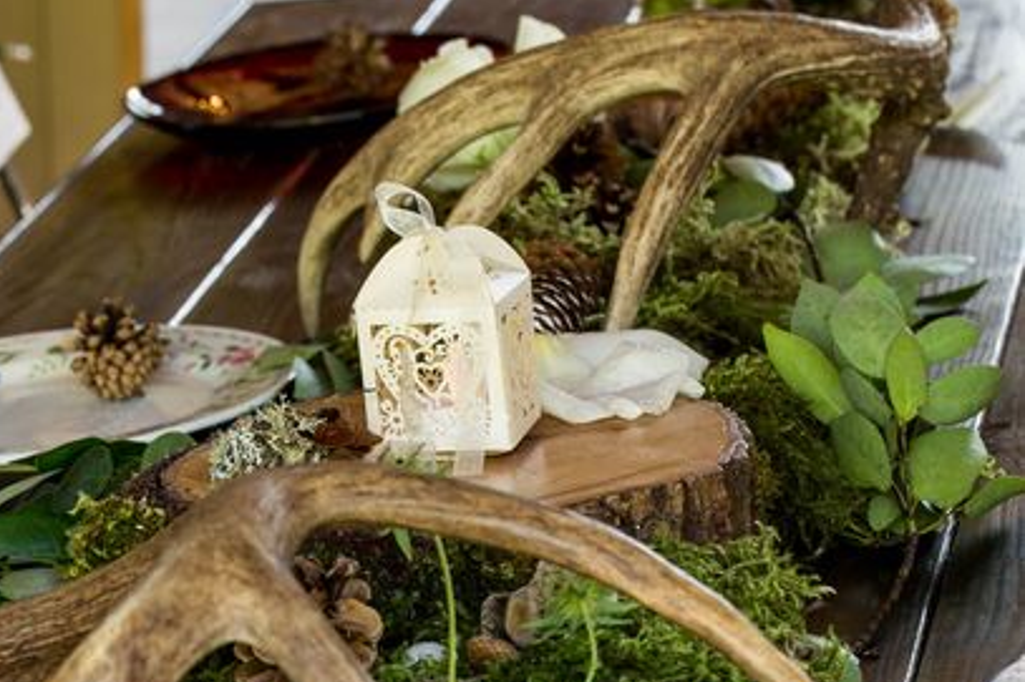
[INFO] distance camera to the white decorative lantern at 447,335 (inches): 58
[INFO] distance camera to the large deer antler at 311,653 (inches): 47
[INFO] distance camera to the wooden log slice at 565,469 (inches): 58
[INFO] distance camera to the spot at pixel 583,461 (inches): 58
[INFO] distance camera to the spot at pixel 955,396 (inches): 59
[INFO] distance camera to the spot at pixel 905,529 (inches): 60
